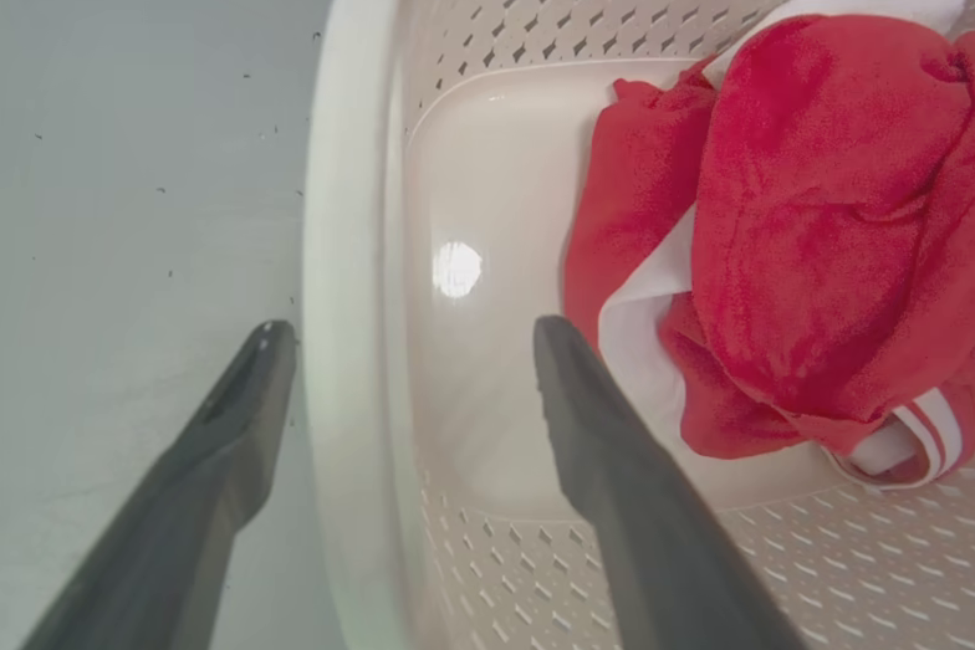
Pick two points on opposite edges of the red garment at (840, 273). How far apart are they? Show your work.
Real span ≈ 13.6 cm
Opposite edges: (816, 440), (878, 17)
Span in pixels = sqrt((878 - 816)^2 + (440 - 17)^2) = 428 px
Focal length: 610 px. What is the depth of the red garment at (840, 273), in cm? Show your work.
Distance from the camera = focal length * real span / span in pixels = 610 * 13.6 / 428 = 19.4 cm
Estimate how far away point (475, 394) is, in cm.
26.1
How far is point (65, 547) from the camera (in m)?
0.246
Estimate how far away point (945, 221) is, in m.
0.175
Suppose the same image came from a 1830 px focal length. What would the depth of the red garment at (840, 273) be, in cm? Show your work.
Distance from the camera = focal length * real span / span in pixels = 1830 * 13.6 / 428 = 58.1 cm
